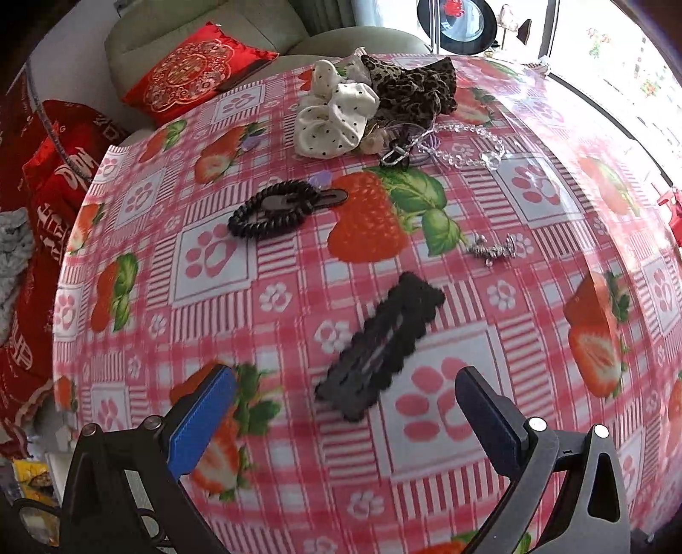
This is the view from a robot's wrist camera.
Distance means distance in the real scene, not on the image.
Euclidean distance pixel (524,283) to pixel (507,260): 0.018 m.
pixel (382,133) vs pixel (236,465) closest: Pixel (236,465).
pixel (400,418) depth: 0.116 m.
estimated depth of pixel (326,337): 0.136 m.
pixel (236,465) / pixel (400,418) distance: 0.095 m.
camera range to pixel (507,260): 0.137 m.
